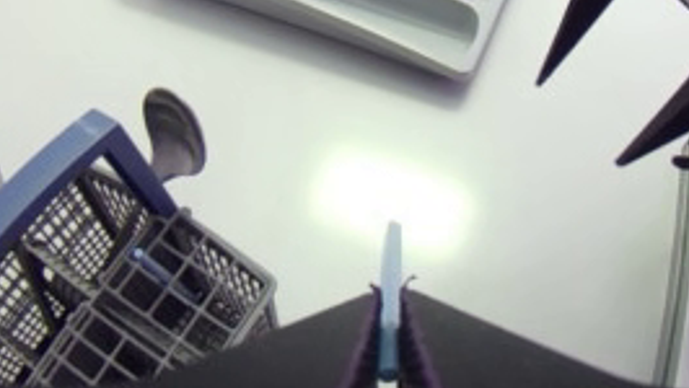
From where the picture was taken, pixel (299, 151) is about 46 centimeters away.
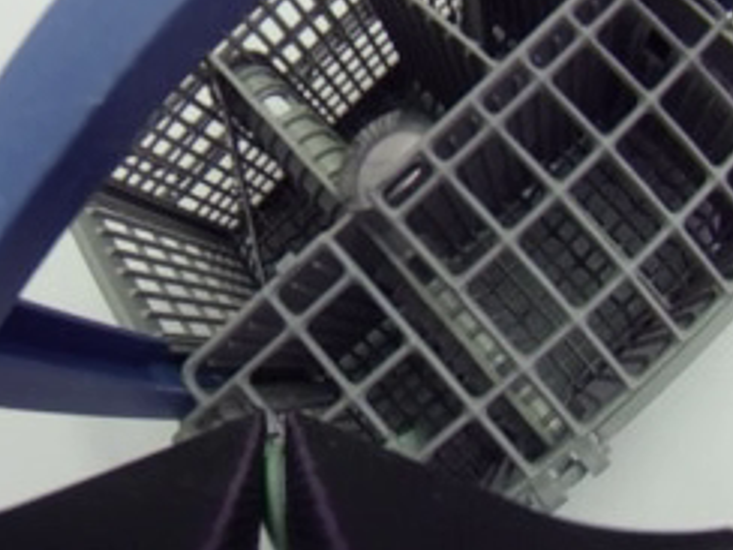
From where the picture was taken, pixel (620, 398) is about 13 centimeters away.
